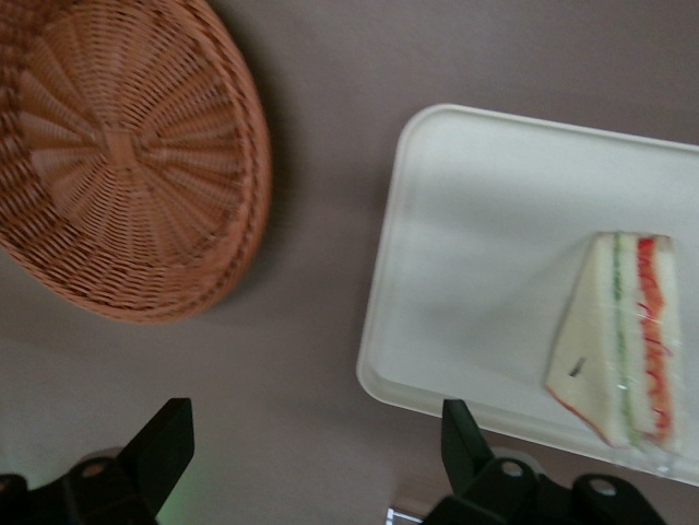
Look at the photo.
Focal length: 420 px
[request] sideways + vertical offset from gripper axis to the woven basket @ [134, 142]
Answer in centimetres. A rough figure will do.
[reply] 17 cm to the left, then 12 cm up
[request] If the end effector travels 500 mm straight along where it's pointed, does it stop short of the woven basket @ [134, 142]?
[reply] nope
